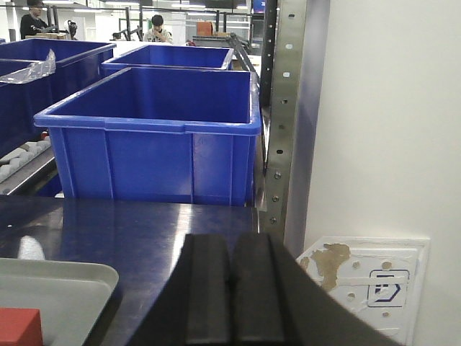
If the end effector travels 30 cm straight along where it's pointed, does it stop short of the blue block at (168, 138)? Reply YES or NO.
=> YES.
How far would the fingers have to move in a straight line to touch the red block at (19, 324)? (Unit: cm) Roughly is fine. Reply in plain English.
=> I'd put it at 22 cm.
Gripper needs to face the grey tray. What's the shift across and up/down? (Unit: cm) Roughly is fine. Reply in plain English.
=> Move 15 cm left and 17 cm down to align with the grey tray.
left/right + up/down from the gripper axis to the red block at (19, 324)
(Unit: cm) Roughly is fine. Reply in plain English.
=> To line the gripper up with the red block at (19, 324) in its own frame, it should move 15 cm left and 13 cm down.
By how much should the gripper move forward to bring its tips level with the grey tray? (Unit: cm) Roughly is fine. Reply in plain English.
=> Looks like 18 cm.
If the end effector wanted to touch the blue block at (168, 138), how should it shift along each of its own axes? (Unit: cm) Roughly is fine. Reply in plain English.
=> Using the gripper's own axes, the move from the fingertips to the blue block at (168, 138) is 9 cm left, 9 cm down and 42 cm forward.
